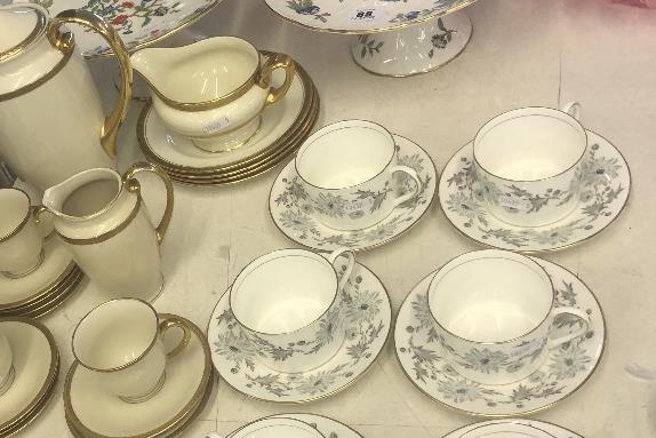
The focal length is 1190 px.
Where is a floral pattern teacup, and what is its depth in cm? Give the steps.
Pixel: (497, 315)
Edge pixels: (428, 288), (568, 342)
Size in the image = √((568 - 428)² + (342 - 288)²) = 150 px
True size ≈ 9.8 cm
Depth = focal length · true size / size in the image = 1190 · 9.8 / 150 = 77.7 cm
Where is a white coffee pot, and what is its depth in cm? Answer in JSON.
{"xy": [30, 88], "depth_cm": 84.1}
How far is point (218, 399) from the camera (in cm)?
80.2
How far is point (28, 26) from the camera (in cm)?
85.3
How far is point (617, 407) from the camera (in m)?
0.717
